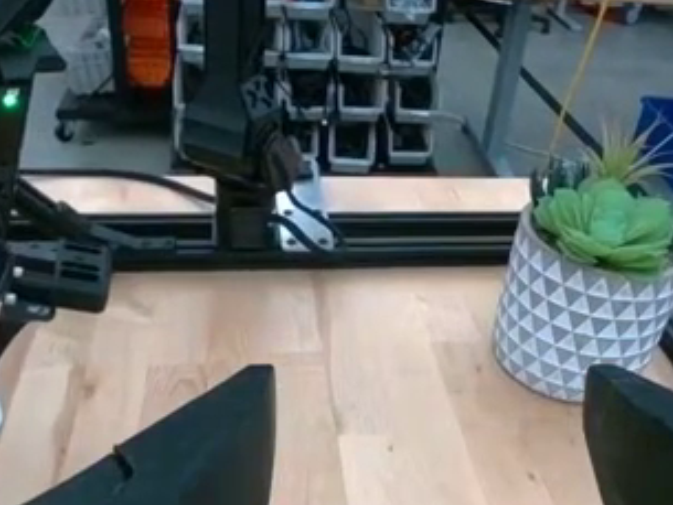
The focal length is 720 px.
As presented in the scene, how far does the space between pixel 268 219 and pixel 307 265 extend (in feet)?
0.195

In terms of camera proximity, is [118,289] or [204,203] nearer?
[118,289]

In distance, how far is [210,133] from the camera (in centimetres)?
59.6

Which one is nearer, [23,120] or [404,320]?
[23,120]

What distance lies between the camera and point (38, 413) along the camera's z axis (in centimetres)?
51.2

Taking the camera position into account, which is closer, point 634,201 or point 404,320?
point 634,201

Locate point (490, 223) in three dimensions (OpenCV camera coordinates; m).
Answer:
(0.162, -0.029, 0.742)

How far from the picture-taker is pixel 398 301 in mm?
652

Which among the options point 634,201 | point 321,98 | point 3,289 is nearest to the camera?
point 3,289

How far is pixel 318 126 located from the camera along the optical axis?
7.997 feet

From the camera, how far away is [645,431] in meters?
0.084

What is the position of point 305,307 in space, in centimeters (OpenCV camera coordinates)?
(-2.7, 4.9, 63.4)

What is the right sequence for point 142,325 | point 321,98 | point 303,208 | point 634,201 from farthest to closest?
point 321,98
point 303,208
point 142,325
point 634,201

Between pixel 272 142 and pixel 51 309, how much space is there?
0.250m

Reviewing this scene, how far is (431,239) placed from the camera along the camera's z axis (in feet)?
2.357

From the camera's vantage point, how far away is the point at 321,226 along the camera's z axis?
699mm

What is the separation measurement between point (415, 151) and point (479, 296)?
6.443 feet

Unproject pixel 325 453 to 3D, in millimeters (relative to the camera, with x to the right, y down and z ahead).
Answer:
(-7, 141, 497)

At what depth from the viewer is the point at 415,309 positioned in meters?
0.641

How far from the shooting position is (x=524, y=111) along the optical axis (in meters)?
3.288

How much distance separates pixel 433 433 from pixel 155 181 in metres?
0.445

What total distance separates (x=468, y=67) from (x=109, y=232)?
3337 millimetres

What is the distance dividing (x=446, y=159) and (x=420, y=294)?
7.197ft
